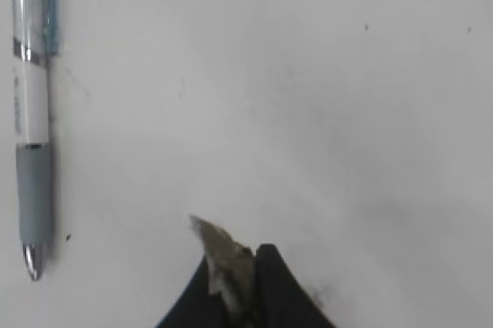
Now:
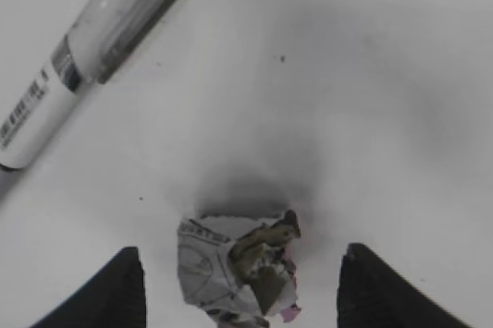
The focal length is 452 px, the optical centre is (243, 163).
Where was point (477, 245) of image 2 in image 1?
out of view
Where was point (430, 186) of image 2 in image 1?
out of view
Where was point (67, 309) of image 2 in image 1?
on the gripper
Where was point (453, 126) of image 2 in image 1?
out of view
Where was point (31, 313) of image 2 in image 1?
out of view
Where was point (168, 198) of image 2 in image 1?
out of view
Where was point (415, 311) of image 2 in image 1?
on the gripper
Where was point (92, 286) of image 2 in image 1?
on the gripper
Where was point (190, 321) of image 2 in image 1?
out of view
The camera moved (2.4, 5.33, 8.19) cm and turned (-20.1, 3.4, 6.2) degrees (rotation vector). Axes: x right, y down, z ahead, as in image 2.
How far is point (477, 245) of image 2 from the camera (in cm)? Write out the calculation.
In image 1: out of view, so can't triangulate
Estimated depth: about 14.4 cm
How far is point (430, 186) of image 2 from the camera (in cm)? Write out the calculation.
In image 1: out of view, so can't triangulate
Estimated depth: about 13.5 cm
